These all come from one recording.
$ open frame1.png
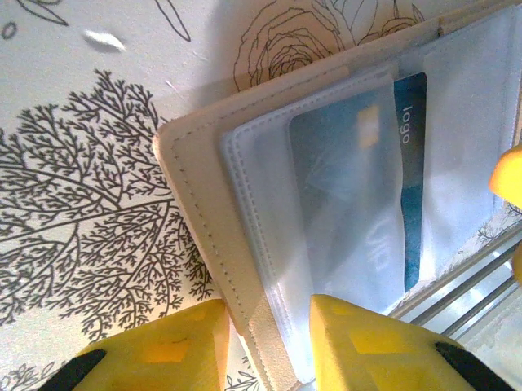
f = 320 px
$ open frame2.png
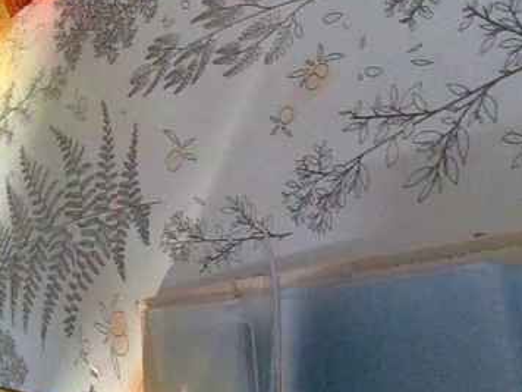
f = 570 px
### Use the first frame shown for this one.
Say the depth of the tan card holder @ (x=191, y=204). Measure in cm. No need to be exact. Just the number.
7

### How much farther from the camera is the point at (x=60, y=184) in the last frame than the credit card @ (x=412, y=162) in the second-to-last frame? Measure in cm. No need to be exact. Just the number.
16

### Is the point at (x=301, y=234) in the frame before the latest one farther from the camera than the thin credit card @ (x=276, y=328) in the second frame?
no

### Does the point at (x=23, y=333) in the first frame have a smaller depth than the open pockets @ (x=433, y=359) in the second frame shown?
yes

